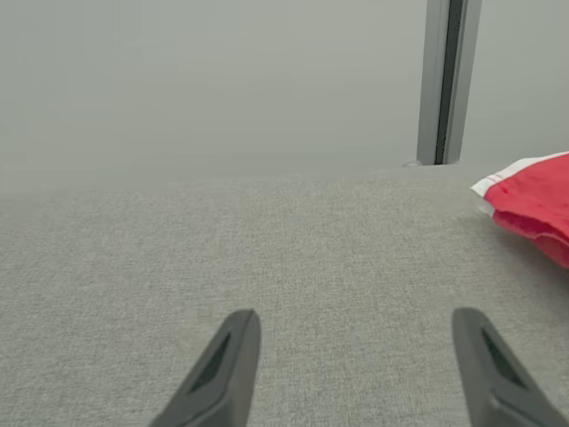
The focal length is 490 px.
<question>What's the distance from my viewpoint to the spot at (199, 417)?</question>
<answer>Depth: 7.4 centimeters.</answer>
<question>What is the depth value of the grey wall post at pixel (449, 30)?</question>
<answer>The grey wall post at pixel (449, 30) sits about 69.1 centimeters away.</answer>
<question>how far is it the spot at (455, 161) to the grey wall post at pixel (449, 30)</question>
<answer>Estimated: 19.0 centimeters.</answer>
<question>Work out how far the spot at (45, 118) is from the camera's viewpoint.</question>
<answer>Somewhere near 75.1 centimeters.</answer>
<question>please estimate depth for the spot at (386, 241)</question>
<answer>Approximately 30.1 centimeters.</answer>
